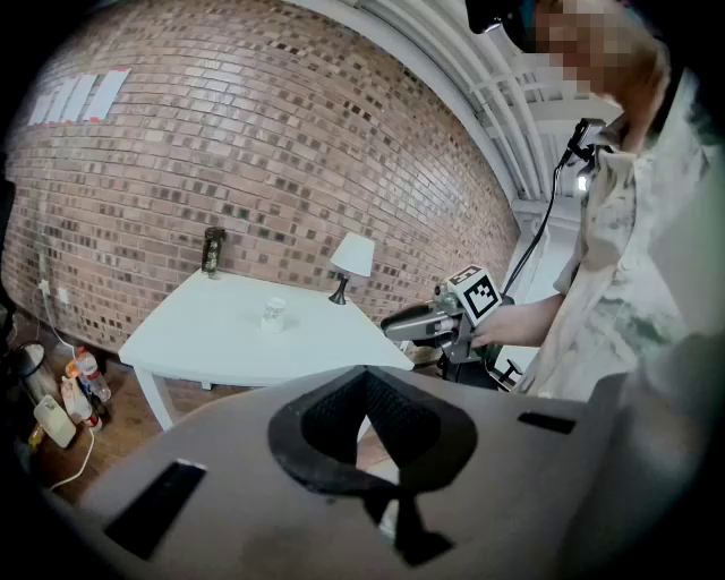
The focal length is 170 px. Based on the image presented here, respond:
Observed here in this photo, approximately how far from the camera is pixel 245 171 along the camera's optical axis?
59.2 centimetres

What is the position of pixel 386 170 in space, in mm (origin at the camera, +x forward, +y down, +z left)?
(906, -703, -144)

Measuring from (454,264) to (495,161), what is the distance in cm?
130.2

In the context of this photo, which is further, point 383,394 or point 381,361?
point 381,361

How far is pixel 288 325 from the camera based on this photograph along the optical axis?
54.4 cm

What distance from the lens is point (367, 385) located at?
0.099m

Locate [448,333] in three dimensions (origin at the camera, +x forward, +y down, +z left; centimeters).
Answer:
(24.2, 7.2, -13.1)

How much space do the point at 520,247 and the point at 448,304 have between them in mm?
3461

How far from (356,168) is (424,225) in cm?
65.0

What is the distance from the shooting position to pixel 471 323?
22.8 cm

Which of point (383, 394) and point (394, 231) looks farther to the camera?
point (394, 231)

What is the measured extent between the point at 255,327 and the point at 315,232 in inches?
22.88

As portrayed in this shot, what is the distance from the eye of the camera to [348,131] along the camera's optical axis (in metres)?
0.720

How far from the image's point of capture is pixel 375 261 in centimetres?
111.1

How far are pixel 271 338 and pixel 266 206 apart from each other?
615 mm

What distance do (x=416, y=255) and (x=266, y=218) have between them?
1.033m

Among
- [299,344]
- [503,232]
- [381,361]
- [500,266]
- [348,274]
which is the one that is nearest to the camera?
[299,344]

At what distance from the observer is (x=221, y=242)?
602mm

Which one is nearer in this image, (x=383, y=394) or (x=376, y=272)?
(x=383, y=394)

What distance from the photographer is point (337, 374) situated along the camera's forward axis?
9.5 centimetres

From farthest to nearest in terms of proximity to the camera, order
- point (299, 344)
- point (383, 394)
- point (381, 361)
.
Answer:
point (381, 361)
point (299, 344)
point (383, 394)

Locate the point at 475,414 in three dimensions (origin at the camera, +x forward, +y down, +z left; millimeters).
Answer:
(51, 51, -45)

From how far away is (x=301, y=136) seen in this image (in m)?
0.638
